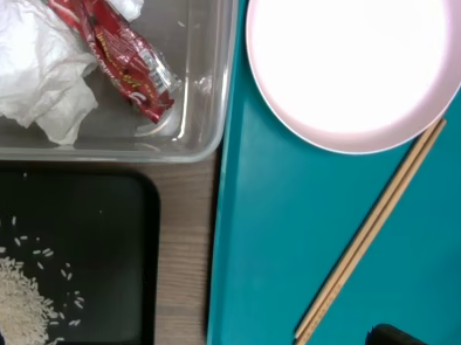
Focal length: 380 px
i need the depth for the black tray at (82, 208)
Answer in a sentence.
Its depth is about 31.1 centimetres.
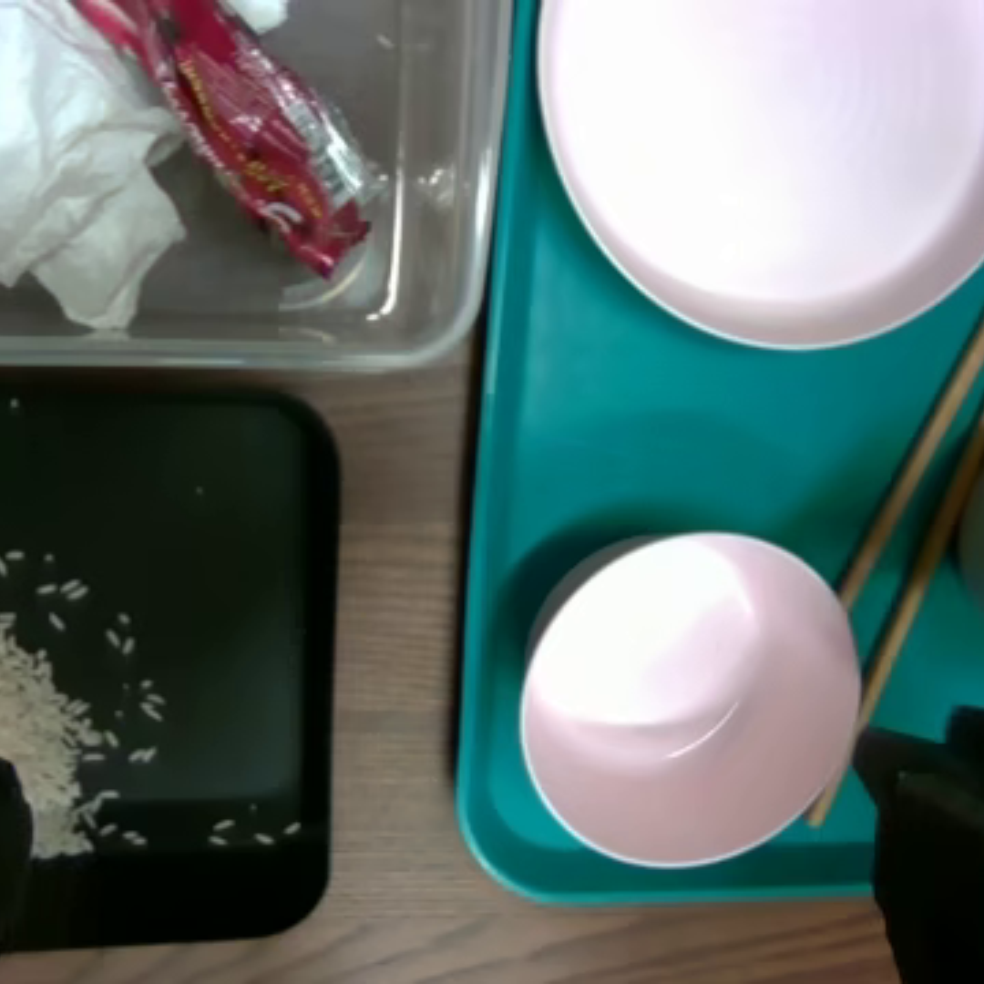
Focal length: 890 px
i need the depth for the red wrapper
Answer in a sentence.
Its depth is about 26.3 centimetres.
